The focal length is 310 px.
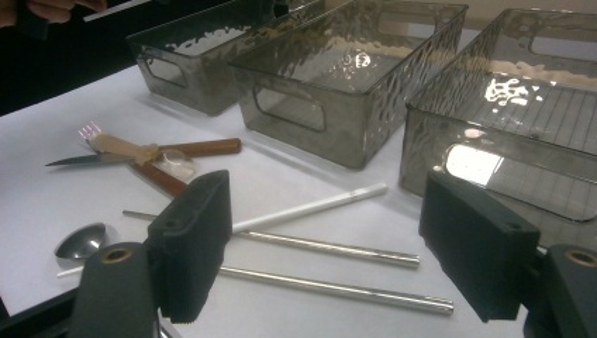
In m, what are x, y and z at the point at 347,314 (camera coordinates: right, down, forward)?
(0.030, 0.087, 0.183)

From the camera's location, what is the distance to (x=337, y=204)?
0.813 ft

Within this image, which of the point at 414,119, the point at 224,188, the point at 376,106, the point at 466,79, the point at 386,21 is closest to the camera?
the point at 224,188

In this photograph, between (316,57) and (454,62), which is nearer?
(454,62)

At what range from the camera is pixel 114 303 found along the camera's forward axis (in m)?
0.051

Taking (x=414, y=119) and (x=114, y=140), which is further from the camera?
(x=114, y=140)

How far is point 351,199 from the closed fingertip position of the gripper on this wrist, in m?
0.143

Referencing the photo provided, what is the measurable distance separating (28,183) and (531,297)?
40.6 centimetres

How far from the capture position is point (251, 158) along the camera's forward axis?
0.306m

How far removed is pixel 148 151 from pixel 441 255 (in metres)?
0.290

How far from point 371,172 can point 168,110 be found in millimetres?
277

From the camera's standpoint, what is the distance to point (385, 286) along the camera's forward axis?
19.4 cm

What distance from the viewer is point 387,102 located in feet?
0.872

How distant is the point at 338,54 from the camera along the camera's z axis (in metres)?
0.451

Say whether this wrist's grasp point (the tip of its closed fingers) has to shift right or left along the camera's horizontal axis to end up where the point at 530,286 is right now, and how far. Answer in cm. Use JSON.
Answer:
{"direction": "right", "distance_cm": 4.2}

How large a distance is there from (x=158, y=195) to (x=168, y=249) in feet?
0.775

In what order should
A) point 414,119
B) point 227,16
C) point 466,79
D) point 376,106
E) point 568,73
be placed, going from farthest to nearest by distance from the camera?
point 227,16 → point 568,73 → point 466,79 → point 376,106 → point 414,119

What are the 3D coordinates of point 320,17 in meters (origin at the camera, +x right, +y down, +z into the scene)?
(0.029, -0.197, 0.392)

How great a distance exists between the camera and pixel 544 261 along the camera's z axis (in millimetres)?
65

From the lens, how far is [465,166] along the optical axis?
25.9 cm

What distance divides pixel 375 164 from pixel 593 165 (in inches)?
5.87

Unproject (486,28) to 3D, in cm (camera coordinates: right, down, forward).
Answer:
(18.9, -14.2, 30.3)

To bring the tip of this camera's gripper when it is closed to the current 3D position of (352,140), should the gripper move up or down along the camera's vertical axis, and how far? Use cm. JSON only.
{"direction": "up", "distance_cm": 3.3}

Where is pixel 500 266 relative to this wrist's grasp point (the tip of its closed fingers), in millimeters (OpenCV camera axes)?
(37, 14, -44)

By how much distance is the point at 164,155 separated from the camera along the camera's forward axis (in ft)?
1.004

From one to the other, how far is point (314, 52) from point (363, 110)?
206 millimetres

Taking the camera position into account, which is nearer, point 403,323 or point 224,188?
point 224,188
